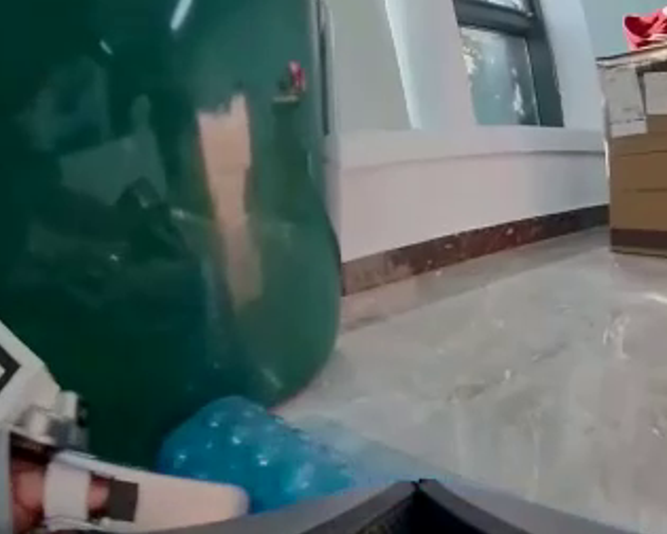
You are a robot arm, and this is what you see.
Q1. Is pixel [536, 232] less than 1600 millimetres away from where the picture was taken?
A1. Yep

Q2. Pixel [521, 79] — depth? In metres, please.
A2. Its depth is about 1.341 metres.

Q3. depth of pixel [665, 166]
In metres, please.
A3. Its depth is about 0.502 metres.

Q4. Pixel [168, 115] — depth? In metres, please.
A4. I'd estimate 0.291 metres.

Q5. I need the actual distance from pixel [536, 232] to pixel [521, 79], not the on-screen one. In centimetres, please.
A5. Approximately 89.6 centimetres.

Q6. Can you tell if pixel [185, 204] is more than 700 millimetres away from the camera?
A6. Nope

